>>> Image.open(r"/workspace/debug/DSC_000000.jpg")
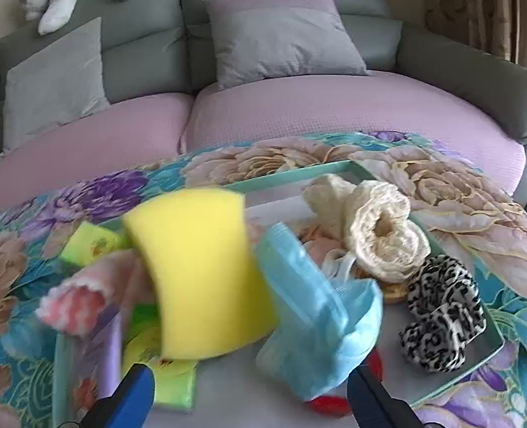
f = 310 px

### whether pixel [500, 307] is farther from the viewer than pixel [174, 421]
Yes

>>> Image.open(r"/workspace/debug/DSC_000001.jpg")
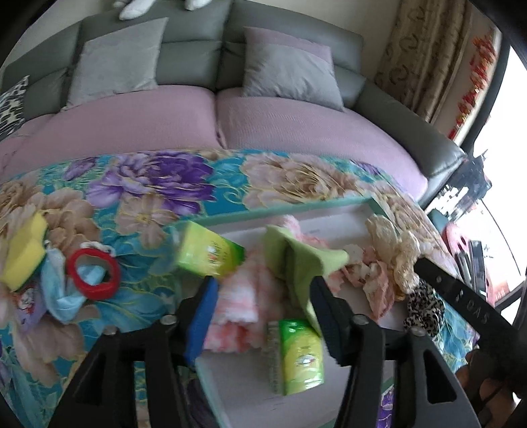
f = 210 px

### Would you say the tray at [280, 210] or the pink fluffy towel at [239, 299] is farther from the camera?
The tray

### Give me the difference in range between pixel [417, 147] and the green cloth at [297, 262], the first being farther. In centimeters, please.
51.7cm

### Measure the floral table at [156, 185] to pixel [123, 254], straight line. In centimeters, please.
11.5cm

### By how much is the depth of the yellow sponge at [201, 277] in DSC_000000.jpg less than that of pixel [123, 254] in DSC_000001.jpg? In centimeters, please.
2.6cm

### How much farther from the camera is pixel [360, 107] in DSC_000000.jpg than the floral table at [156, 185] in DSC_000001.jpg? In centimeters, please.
29.4cm

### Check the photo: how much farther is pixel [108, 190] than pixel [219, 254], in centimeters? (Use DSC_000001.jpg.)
6.4cm

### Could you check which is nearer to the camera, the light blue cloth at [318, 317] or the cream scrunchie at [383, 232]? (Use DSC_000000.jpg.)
The light blue cloth

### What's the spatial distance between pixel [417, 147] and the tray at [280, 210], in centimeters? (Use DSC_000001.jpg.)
82.0cm

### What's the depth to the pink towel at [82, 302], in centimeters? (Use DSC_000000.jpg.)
18.2cm

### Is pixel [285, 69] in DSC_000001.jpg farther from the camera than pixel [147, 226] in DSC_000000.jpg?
Yes

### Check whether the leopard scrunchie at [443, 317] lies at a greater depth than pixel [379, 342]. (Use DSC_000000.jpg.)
No

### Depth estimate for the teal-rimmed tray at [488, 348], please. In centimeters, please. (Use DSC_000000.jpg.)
15.3cm

